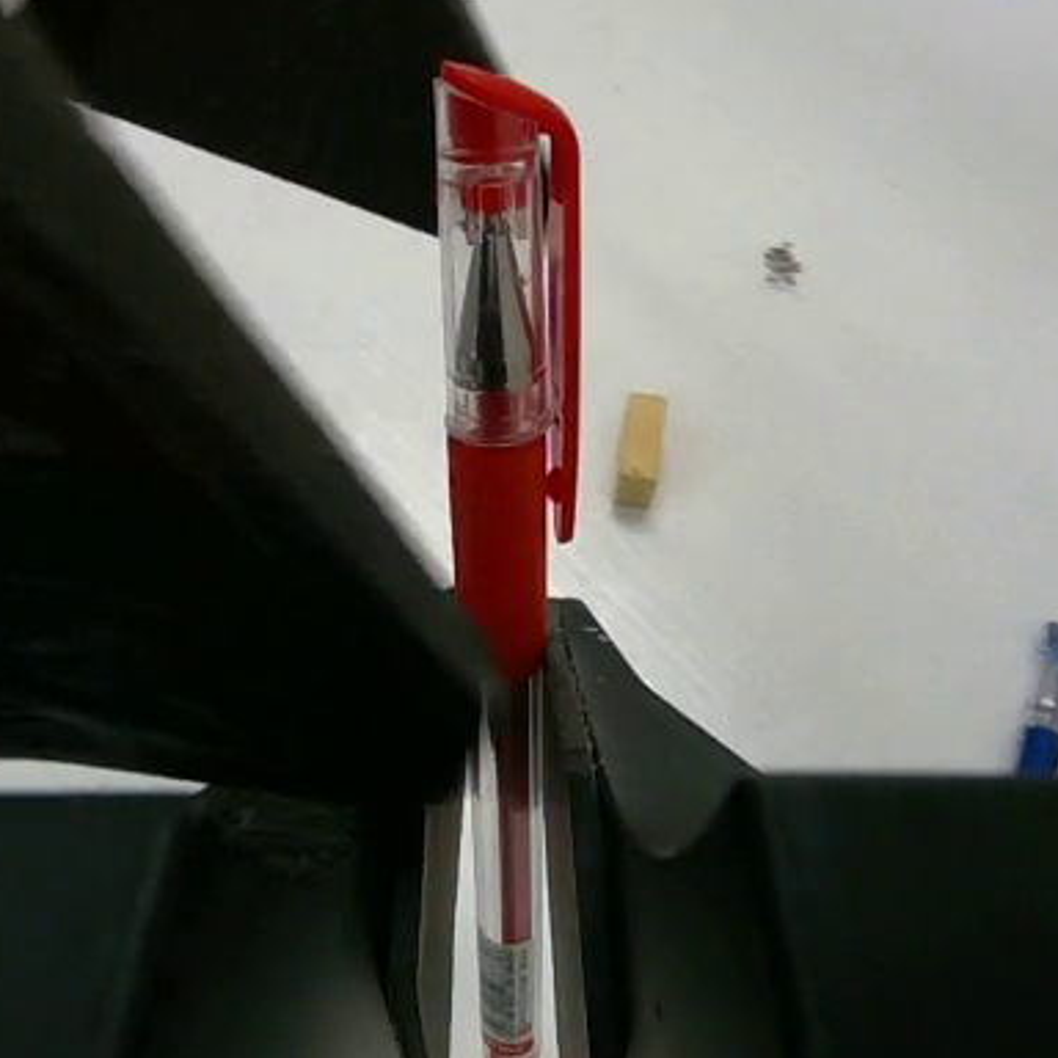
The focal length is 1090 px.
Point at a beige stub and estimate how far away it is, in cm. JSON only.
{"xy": [640, 431], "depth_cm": 35.8}
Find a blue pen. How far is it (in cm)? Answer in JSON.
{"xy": [1045, 734], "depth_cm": 32.2}
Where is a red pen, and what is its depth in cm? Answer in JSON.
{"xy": [505, 221], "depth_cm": 10.3}
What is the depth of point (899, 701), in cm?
33.4
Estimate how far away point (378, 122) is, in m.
0.15
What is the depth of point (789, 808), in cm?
3.3
